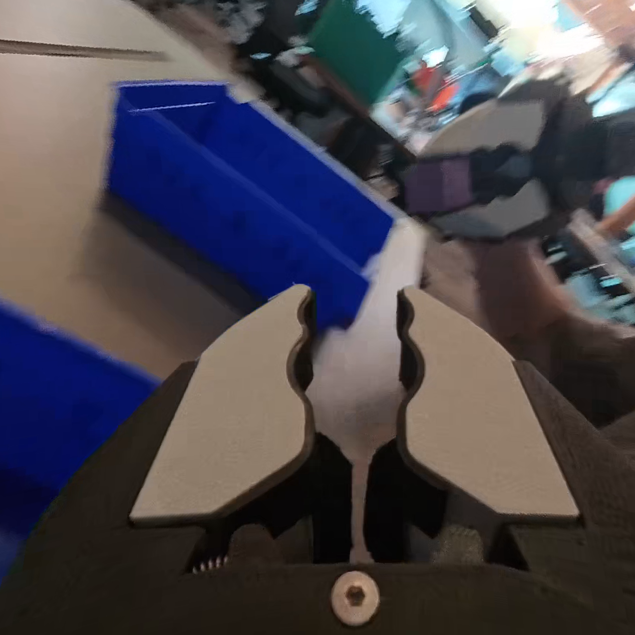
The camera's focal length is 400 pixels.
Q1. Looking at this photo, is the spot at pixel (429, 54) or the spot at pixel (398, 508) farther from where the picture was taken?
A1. the spot at pixel (429, 54)

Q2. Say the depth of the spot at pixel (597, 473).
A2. 6.3 cm

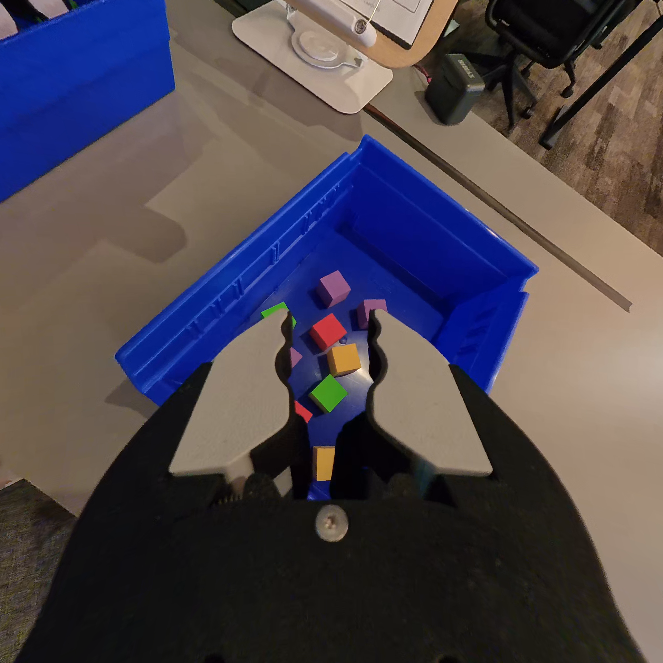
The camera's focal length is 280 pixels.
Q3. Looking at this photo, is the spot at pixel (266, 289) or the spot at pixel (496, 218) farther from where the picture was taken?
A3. the spot at pixel (496, 218)

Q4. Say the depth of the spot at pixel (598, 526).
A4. 31.1 cm

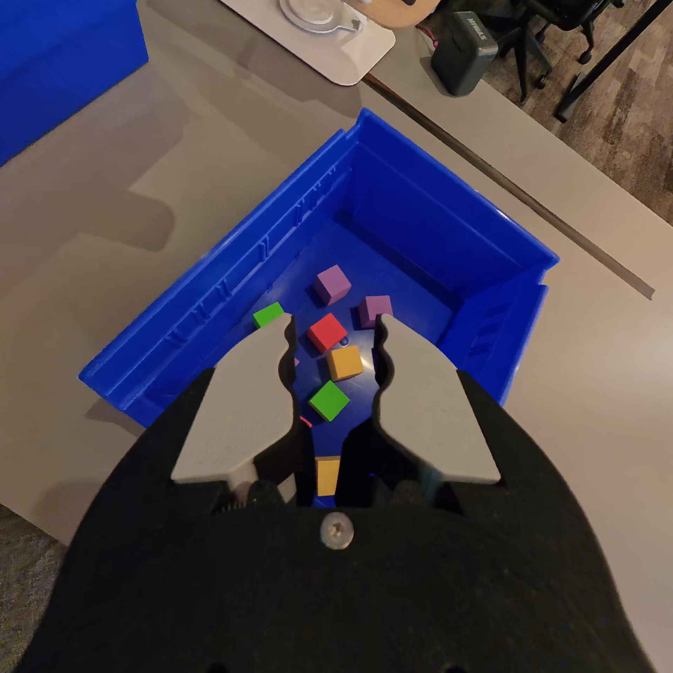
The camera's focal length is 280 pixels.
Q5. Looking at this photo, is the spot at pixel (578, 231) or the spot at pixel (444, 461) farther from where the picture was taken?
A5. the spot at pixel (578, 231)

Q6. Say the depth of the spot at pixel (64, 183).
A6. 26.3 cm

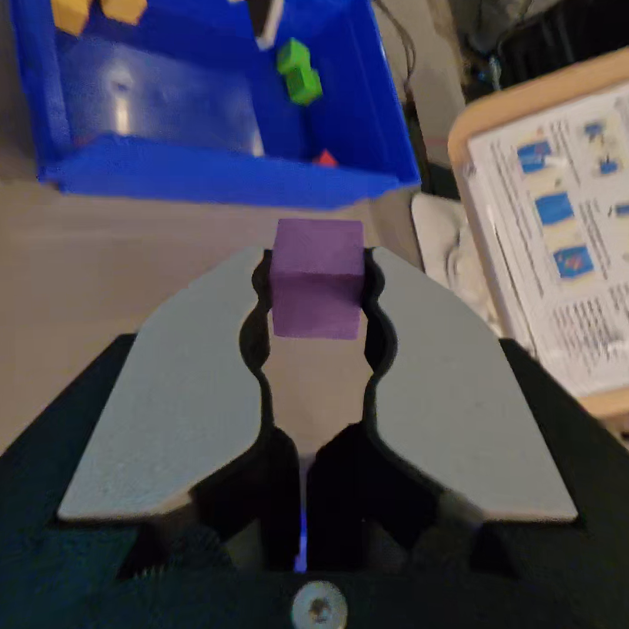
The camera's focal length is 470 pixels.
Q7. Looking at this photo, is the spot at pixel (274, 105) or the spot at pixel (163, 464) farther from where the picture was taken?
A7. the spot at pixel (274, 105)

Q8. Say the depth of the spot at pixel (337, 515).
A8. 40.8 cm

